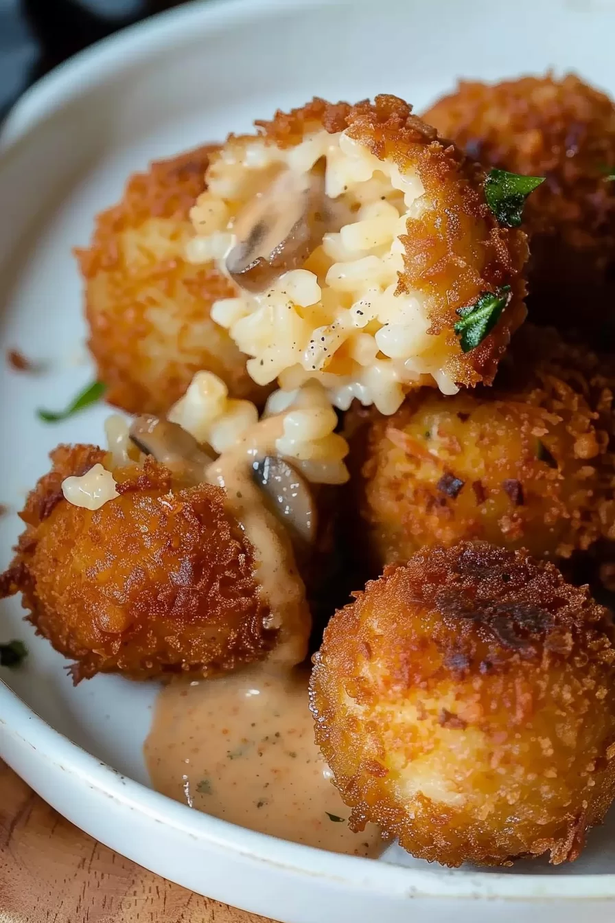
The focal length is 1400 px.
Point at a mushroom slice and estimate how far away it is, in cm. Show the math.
Pixel: (279, 228)
Endpoints: (237, 283), (324, 158)
Size in pixels = sqrt((324 - 237)**2 + (283 - 158)**2) = 152 px
Physical size ~ 2.2 cm
Distance from the camera = focal length * physical size / size in pixels = 1400 * 2.2 / 152 = 20.3 cm
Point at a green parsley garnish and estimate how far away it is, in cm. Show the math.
Pixel: (75, 404)
Endpoints: (39, 419), (105, 386)
Size in pixels = sqrt((105 - 39)**2 + (419 - 386)**2) = 74 px
Physical size ~ 1.3 cm
Distance from the camera = focal length * physical size / size in pixels = 1400 * 1.3 / 74 = 24.6 cm
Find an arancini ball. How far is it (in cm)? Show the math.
Pixel: (360, 255)
Endpoints: (210, 158), (504, 349)
Size in pixels = sqrt((504 - 210)**2 + (349 - 158)**2) = 351 px
Physical size ~ 5.0 cm
Distance from the camera = focal length * physical size / size in pixels = 1400 * 5.0 / 351 = 19.9 cm
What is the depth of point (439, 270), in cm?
18.7
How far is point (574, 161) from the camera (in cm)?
23.4
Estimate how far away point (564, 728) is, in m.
0.171
